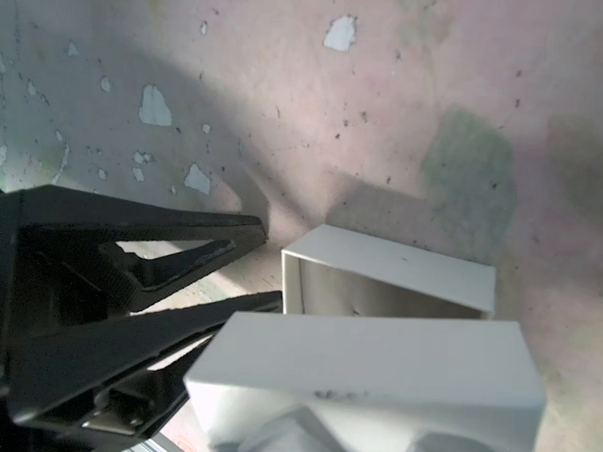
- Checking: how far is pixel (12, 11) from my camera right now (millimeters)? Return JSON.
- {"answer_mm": 212}
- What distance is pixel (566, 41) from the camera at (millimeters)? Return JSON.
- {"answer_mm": 91}
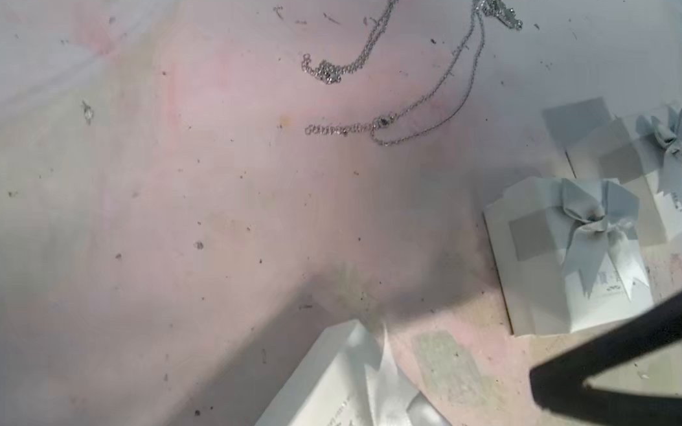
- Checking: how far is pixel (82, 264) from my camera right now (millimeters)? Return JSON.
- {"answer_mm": 140}
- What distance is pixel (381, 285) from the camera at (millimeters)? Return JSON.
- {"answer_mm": 204}
